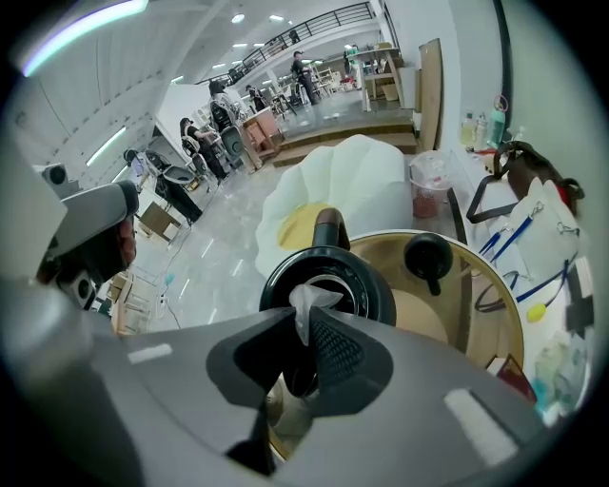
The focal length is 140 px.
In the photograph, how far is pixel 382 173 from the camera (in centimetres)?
46.0

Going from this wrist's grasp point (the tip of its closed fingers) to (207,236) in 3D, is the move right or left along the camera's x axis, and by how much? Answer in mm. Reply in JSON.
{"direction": "left", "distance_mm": 1225}

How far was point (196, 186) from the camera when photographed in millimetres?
3788

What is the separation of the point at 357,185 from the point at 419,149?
112.2cm

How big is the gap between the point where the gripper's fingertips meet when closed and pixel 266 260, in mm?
700

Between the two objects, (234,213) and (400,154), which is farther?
(234,213)

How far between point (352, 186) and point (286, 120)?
3.319 meters

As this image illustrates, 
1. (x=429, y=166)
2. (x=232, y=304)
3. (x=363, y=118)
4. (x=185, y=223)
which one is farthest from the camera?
(x=185, y=223)

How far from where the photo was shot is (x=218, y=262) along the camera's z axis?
126.2 cm

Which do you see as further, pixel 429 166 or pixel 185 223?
pixel 185 223

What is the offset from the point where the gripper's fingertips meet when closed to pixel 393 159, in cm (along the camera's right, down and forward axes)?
(31.7, -33.1, 31.7)

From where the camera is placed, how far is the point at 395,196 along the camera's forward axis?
40.9 cm

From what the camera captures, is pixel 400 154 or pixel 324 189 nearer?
pixel 400 154

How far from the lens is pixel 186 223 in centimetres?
229.7

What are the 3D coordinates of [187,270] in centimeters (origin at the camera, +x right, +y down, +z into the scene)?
(-137.7, 38.1, 140.3)

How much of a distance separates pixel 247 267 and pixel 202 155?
274.4 cm

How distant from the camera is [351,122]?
1.501 m

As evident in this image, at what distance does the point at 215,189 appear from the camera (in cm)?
259.7

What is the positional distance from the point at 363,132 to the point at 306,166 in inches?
44.83

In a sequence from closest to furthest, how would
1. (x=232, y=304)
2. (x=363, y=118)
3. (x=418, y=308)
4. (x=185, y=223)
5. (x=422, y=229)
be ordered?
1. (x=418, y=308)
2. (x=422, y=229)
3. (x=232, y=304)
4. (x=363, y=118)
5. (x=185, y=223)

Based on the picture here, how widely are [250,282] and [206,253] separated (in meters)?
0.854

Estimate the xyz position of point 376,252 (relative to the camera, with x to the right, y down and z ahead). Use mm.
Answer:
(184, 37, 349)

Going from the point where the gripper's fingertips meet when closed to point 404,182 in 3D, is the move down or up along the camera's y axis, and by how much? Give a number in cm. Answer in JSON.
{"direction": "up", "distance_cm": 23.7}

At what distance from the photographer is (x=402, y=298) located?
399 mm

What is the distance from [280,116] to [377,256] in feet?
14.960

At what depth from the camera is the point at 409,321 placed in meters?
0.365

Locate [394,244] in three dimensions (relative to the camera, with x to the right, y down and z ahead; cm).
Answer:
(22.0, 1.6, 32.2)
